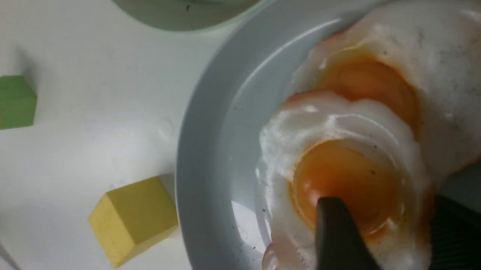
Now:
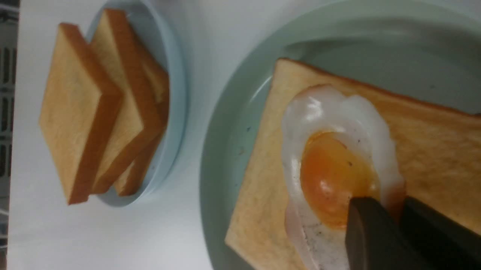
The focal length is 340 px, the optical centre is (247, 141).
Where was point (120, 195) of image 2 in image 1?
out of view
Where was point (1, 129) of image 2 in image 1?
out of view
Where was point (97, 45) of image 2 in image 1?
out of view
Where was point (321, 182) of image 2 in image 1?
moved
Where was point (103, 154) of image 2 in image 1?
out of view
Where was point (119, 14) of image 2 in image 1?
out of view
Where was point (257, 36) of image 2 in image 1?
out of view
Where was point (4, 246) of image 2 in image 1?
out of view
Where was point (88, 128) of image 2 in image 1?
out of view
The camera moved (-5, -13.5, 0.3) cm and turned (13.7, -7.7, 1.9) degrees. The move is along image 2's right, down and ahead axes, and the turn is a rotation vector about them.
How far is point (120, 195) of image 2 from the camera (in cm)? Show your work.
Same point in image 1: out of view, so can't triangulate
Estimated depth ≈ 30.9 cm
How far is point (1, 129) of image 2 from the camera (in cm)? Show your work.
Same point in image 1: out of view, so can't triangulate
Estimated depth ≈ 78.8 cm
